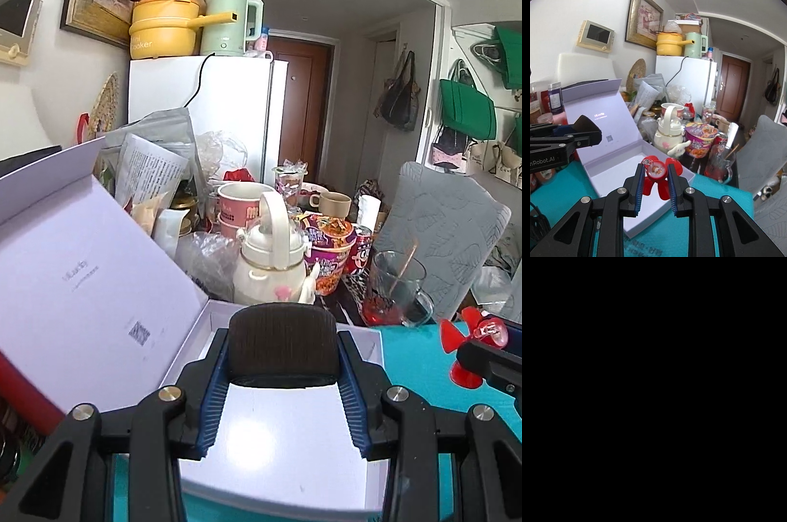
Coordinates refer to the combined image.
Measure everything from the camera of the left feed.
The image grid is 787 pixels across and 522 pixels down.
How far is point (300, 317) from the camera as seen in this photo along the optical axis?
0.099 metres

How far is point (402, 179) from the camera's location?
33.57 inches

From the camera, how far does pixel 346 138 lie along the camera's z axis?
121.55 inches

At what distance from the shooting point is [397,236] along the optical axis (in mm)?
857

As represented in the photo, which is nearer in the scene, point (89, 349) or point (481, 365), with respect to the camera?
point (481, 365)

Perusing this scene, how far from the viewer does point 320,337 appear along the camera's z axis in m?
0.097

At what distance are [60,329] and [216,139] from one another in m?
0.534

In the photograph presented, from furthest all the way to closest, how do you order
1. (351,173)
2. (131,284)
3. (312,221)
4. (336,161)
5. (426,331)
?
(336,161)
(351,173)
(312,221)
(426,331)
(131,284)

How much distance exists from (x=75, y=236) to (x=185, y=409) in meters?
0.263

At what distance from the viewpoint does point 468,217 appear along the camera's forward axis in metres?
0.626

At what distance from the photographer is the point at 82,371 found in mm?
205

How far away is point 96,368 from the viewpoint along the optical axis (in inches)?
8.51

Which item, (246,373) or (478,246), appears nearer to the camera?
(246,373)

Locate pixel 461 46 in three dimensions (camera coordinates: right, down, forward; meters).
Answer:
(1.287, -1.416, 1.229)

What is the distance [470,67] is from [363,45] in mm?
1564

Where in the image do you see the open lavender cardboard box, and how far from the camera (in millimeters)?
(282, 441), 265 millimeters

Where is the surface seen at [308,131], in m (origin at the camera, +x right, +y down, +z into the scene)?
(0.597, -1.693, 3.595)

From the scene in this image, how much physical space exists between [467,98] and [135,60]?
1749 mm
